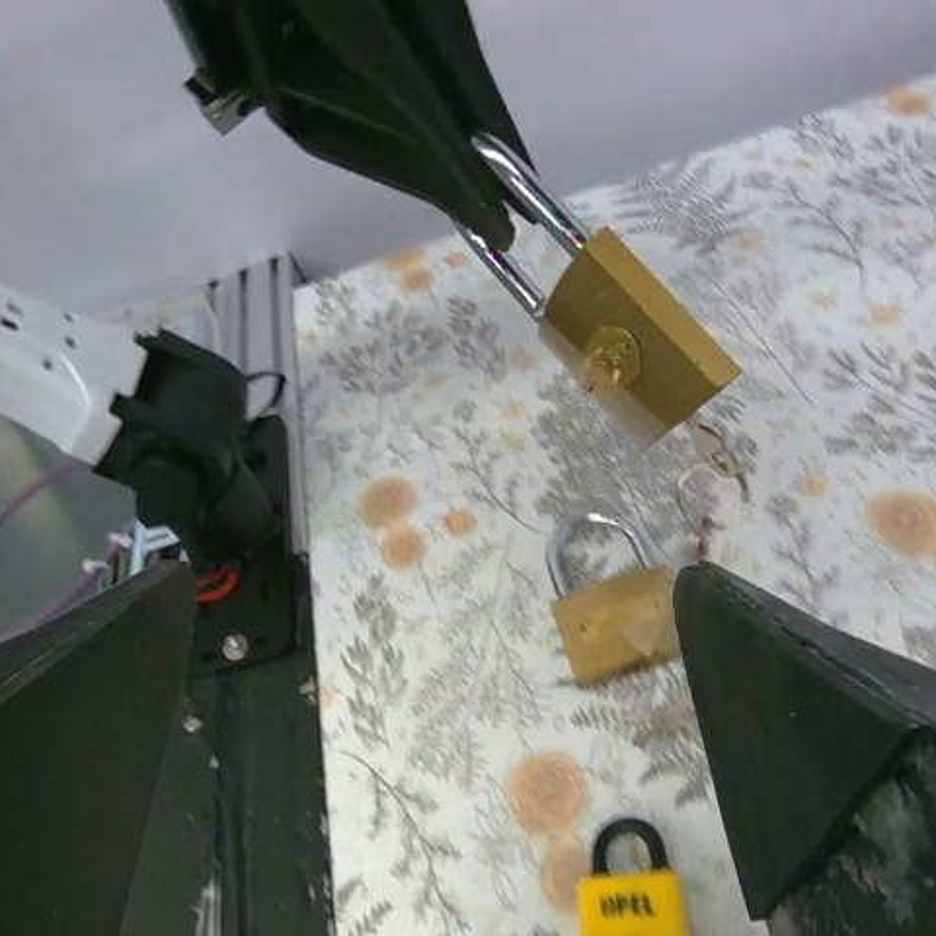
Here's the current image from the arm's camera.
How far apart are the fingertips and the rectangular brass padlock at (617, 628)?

Distance is 12.1 in.

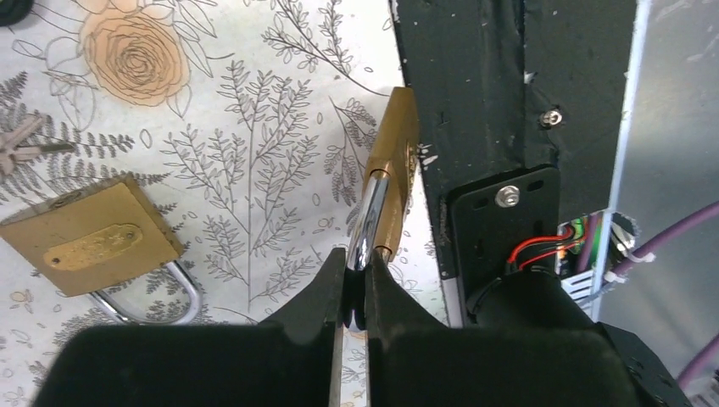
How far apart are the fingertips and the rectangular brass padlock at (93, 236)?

Distance is 5.2 in.

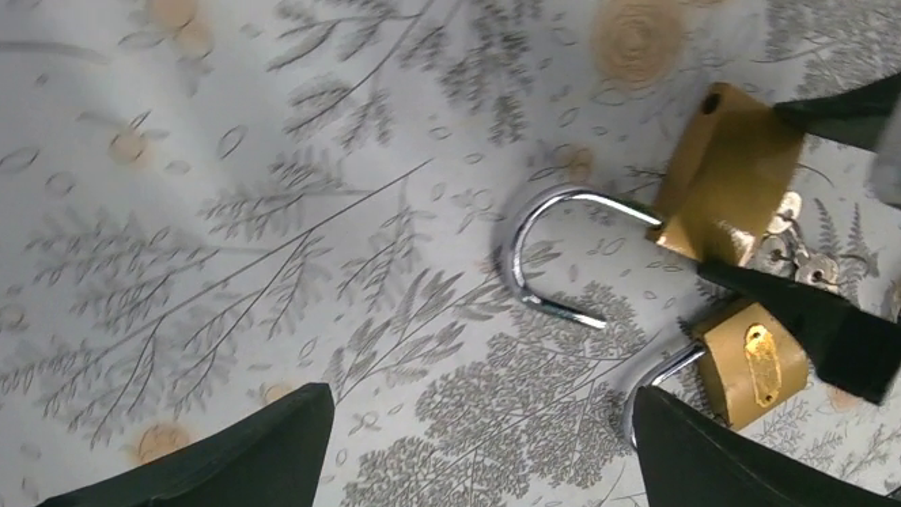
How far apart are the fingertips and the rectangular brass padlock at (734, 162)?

Distance is 6.0 in.

